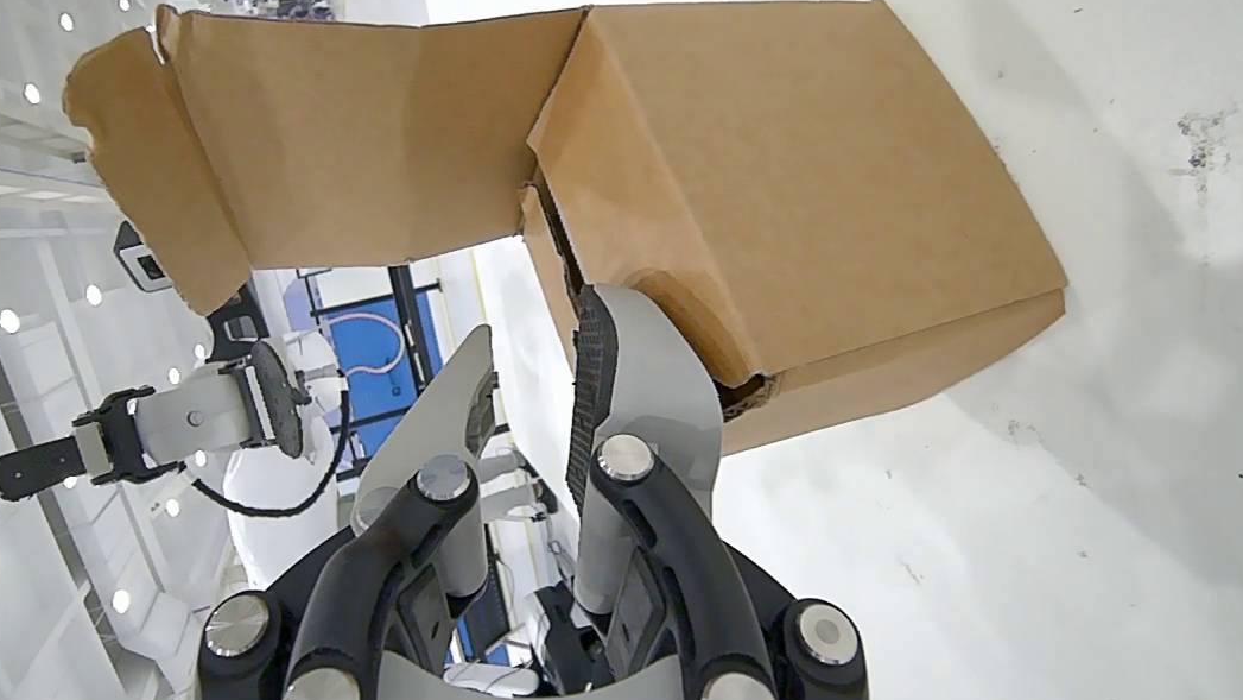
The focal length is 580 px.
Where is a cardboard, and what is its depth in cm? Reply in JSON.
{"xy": [777, 168], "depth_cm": 10.3}
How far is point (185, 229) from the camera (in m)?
0.128
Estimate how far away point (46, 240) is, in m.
4.186
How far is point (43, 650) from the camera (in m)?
3.505
